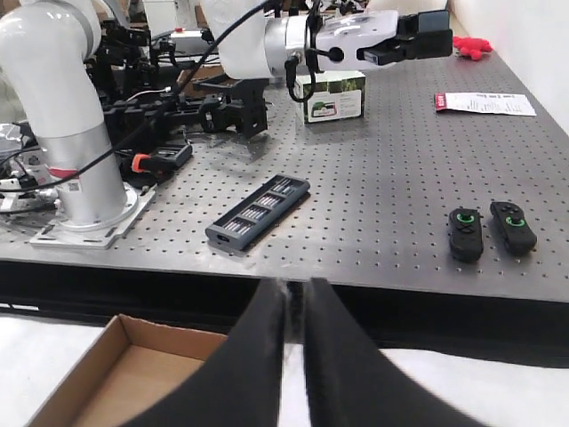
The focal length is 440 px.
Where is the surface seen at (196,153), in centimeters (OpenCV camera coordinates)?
(-19.2, -8.6, 89.4)

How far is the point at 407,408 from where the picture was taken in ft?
0.209

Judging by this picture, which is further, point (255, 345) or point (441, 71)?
point (441, 71)

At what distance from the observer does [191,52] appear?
1.293 metres

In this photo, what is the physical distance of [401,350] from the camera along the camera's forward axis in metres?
0.520

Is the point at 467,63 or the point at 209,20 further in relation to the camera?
the point at 467,63

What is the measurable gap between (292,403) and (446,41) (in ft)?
1.465

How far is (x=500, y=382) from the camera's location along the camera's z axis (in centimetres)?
47.9

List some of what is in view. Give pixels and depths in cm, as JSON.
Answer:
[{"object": "small green-and-white carton", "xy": [333, 97], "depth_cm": 97.3}, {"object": "printed sheet", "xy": [484, 104], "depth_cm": 103.8}]

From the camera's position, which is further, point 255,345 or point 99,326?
point 99,326

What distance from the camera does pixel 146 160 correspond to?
0.773 meters

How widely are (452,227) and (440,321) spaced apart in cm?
13.1

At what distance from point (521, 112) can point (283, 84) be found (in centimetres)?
62.2

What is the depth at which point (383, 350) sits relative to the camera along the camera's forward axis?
52.1 centimetres

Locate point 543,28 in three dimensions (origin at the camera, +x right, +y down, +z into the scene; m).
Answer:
(0.605, -0.395, 1.037)

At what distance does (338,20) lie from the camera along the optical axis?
56.8 cm

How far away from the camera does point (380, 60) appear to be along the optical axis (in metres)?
0.515

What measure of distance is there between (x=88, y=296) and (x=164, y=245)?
130mm
